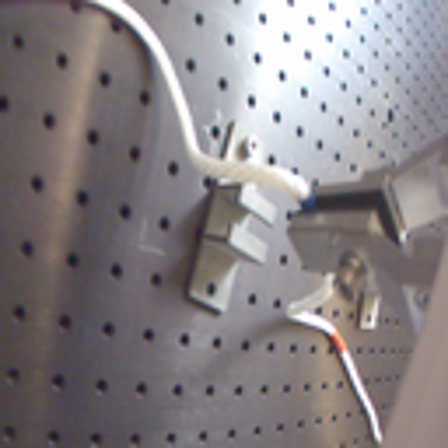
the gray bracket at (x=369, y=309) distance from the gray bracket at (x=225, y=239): 7.7 in
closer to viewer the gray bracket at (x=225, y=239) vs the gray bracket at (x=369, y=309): The gray bracket at (x=225, y=239)
